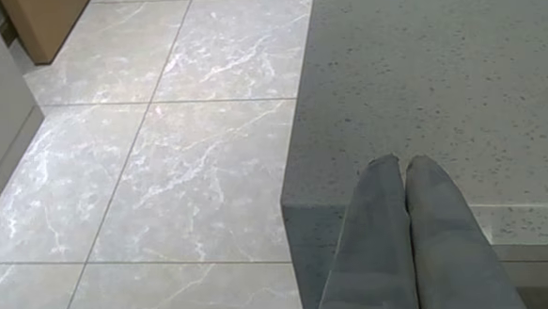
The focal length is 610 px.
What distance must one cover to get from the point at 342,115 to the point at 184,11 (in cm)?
212.8

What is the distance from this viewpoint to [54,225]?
1670mm

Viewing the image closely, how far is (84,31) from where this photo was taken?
8.054ft

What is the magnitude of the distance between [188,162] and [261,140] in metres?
0.22

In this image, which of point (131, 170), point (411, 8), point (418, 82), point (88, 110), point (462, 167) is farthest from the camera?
point (88, 110)

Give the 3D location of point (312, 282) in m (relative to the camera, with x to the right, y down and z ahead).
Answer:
(0.029, 0.093, 0.443)

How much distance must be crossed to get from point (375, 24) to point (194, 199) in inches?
47.09

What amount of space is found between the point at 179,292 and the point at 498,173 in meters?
1.15

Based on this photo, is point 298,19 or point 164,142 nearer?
point 164,142

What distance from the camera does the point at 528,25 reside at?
50.4 centimetres

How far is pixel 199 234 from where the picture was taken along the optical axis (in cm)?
157.0

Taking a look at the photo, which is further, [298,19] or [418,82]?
[298,19]

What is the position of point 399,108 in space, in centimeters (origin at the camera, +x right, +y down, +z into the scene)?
(9.3, -3.3, 44.8)

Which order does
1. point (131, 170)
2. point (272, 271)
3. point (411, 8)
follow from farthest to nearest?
point (131, 170), point (272, 271), point (411, 8)

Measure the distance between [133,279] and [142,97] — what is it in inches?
29.81

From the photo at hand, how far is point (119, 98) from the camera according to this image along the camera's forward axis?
2091 mm

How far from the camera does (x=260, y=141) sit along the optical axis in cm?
181.4

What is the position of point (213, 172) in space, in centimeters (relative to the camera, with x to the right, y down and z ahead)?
(-15.9, 5.4, 174.0)

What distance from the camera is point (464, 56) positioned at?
1.584ft

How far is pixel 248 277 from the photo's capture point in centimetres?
143.8

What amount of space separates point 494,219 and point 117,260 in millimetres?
1301

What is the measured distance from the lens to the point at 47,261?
5.158ft
